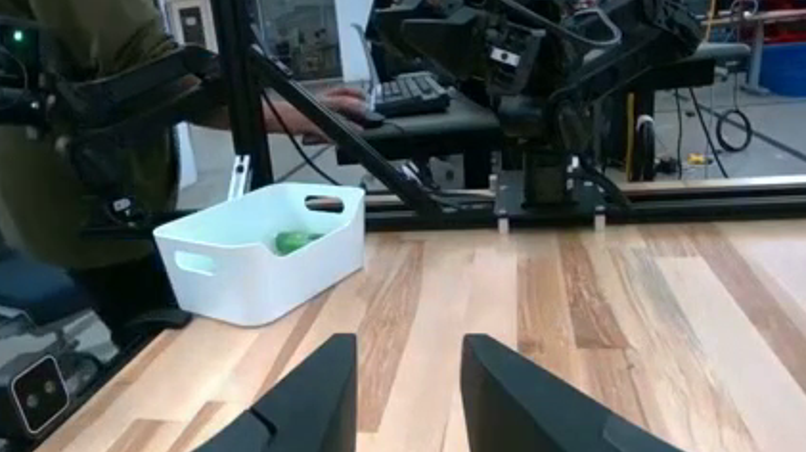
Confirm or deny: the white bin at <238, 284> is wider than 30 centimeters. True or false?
false

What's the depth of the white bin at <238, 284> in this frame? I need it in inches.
21.8

